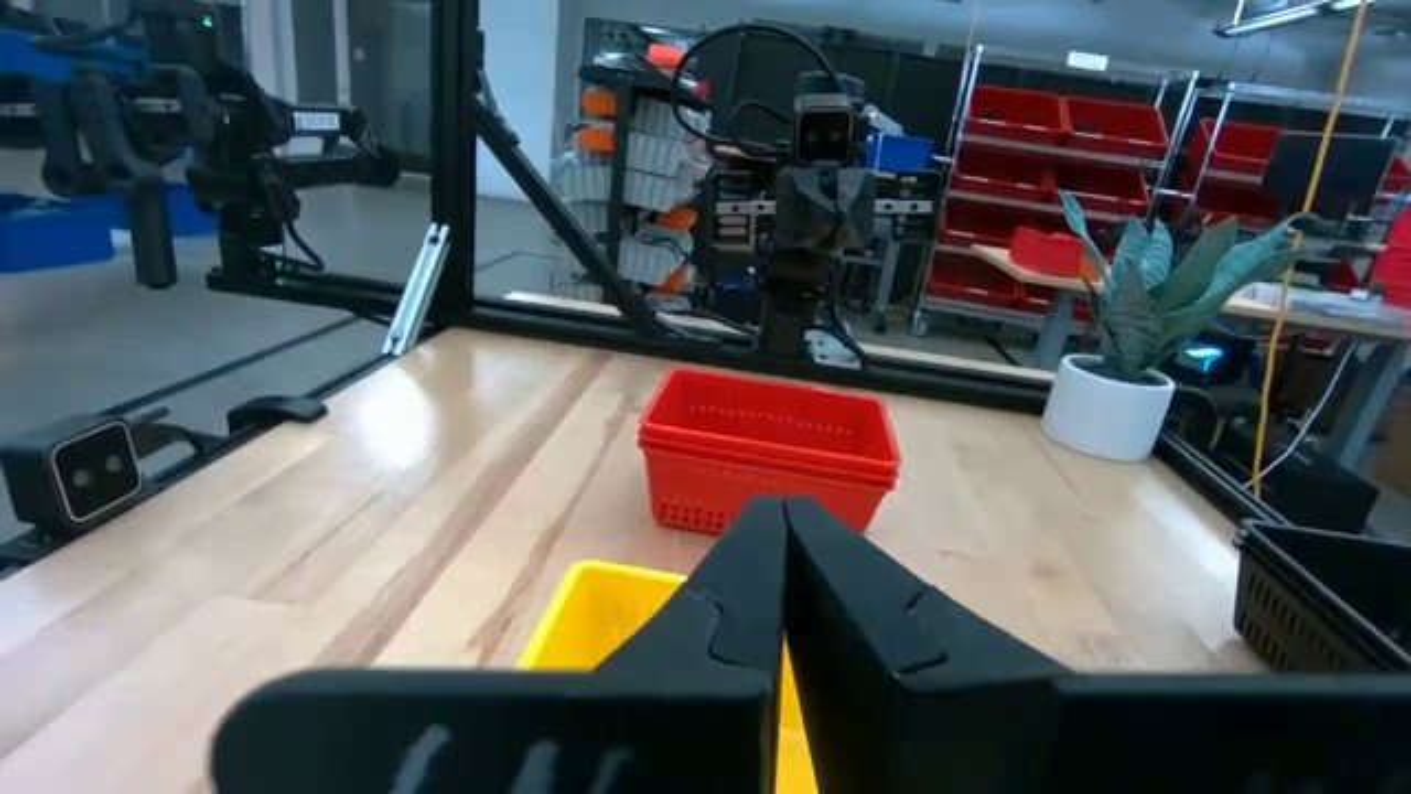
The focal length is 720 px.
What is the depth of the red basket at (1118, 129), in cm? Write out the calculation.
Actual span ≈ 48.5 cm
Edge pixels: (1070, 123), (1166, 133)
Span in pixels = √((1166 − 1070)² + (133 − 123)²) = 97 px
Depth = focal length × actual span / span in pixels = 720 × 48.5 / 97 = 360.0 cm
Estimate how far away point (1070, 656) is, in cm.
37.0
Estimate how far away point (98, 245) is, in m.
2.93
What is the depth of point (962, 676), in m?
0.06
